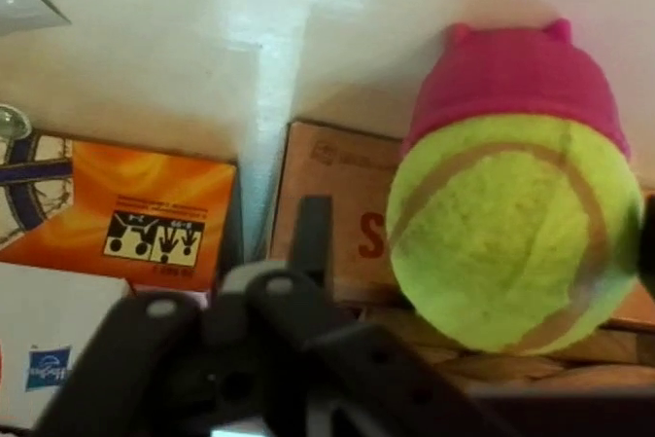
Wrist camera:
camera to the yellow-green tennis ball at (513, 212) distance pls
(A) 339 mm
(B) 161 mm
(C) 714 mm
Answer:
B
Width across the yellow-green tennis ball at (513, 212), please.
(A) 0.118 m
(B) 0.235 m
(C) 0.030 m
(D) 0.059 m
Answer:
D
